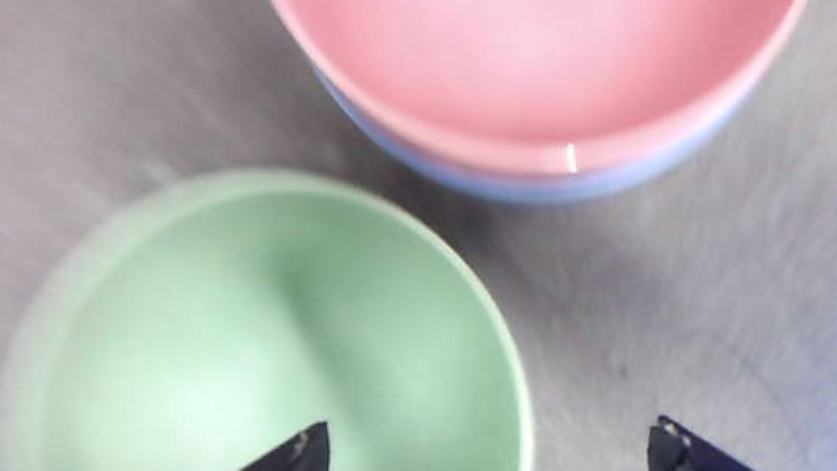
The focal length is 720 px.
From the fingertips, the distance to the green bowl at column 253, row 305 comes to six inches.
